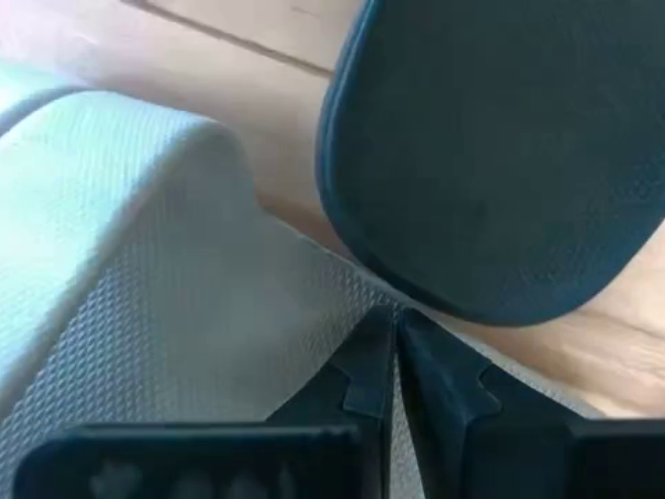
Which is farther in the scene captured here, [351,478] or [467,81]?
[467,81]

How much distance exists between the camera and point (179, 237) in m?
0.10

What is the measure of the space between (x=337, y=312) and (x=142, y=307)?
5.0 centimetres

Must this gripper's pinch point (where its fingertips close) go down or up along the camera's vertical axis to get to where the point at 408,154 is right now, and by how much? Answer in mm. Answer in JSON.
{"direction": "up", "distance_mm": 43}

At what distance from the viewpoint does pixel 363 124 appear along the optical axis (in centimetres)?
11.2

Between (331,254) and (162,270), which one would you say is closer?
(162,270)

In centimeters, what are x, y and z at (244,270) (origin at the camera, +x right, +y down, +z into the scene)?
(-2.2, 0.5, 11.5)

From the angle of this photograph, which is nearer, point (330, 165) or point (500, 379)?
point (500, 379)

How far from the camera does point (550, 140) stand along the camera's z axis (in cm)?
11.1

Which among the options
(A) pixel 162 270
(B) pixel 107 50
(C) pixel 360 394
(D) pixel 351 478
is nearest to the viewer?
(D) pixel 351 478

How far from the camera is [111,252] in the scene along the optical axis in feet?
0.29

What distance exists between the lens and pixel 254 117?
11.7 cm

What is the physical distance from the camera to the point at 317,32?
0.363 feet

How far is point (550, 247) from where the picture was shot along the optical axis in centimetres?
11.5

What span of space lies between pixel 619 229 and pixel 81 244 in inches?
4.89

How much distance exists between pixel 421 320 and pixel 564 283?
0.05 m

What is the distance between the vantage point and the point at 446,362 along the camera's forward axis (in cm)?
7.4

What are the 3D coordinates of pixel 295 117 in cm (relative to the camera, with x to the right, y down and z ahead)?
(-0.9, -3.4, 11.6)

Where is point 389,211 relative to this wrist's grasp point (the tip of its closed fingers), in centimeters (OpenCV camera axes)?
(-0.3, -2.8, 0.8)

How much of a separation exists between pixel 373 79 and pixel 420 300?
0.06 meters

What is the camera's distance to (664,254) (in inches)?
4.47

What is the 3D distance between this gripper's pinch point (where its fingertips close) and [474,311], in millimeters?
24

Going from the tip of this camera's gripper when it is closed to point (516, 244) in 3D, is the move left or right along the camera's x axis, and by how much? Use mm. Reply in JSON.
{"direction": "right", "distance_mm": 30}

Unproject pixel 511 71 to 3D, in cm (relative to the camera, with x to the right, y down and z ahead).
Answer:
(4.4, -4.4, 10.8)

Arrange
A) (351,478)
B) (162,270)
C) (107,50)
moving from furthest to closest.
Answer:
(107,50), (162,270), (351,478)

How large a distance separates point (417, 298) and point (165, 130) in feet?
0.24

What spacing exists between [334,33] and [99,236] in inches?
2.79
